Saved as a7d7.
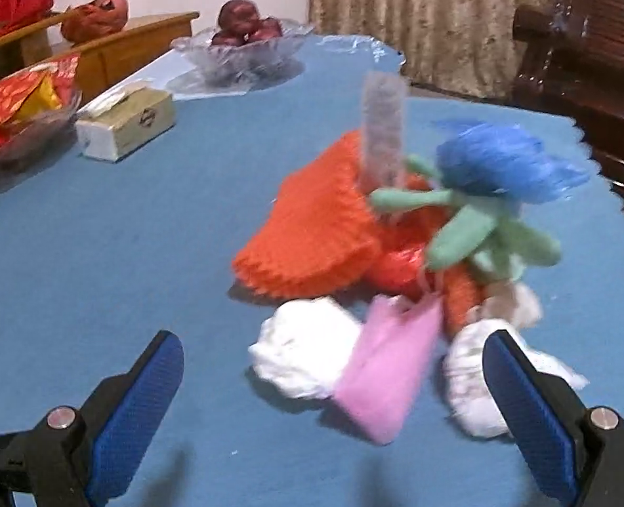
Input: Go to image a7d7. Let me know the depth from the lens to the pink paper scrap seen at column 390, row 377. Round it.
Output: about 0.19 m
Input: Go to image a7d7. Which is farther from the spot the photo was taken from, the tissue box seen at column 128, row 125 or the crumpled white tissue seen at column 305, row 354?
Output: the tissue box
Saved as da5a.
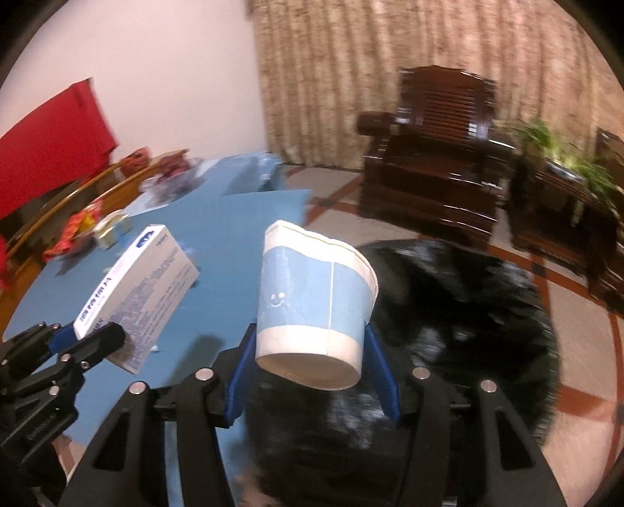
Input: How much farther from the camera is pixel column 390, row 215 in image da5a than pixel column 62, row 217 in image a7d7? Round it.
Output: 0.99 m
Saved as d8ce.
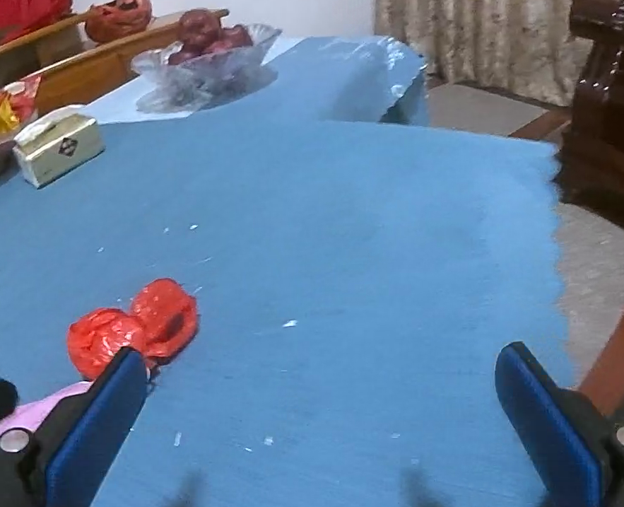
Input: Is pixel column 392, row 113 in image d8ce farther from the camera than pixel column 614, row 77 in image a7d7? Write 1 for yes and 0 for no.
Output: 0
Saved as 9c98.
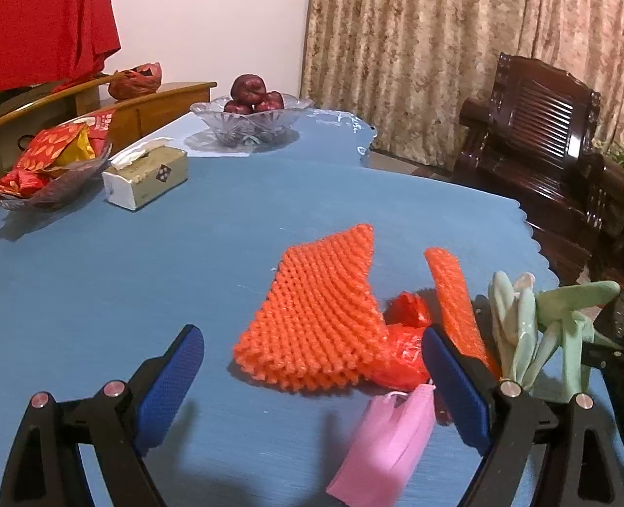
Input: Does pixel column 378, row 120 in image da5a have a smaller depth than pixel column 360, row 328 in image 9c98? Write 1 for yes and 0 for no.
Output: 0
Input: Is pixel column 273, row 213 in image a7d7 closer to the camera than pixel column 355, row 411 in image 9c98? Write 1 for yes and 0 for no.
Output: 0
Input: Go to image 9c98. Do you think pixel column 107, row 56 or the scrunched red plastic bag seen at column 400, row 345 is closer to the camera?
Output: the scrunched red plastic bag seen at column 400, row 345
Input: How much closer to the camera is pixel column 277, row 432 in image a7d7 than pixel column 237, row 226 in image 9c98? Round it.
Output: 0.15 m
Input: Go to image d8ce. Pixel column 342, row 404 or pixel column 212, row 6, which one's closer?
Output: pixel column 342, row 404
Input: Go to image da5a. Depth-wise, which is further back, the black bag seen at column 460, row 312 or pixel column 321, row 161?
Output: pixel column 321, row 161
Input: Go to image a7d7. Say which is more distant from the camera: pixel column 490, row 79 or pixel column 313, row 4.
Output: pixel column 313, row 4
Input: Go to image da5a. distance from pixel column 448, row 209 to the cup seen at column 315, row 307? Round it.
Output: about 1.19 m
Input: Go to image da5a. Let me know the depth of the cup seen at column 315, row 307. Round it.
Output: about 0.10 m
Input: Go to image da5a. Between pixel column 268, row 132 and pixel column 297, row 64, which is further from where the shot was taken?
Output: pixel column 268, row 132
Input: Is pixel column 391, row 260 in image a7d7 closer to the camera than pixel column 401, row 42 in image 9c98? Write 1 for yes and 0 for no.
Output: 1
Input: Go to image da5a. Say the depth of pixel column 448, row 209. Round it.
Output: about 1.04 m
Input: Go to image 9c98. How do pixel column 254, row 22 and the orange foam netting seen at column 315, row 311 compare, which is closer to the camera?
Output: the orange foam netting seen at column 315, row 311
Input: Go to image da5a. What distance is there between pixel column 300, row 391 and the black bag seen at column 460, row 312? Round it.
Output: about 0.24 m
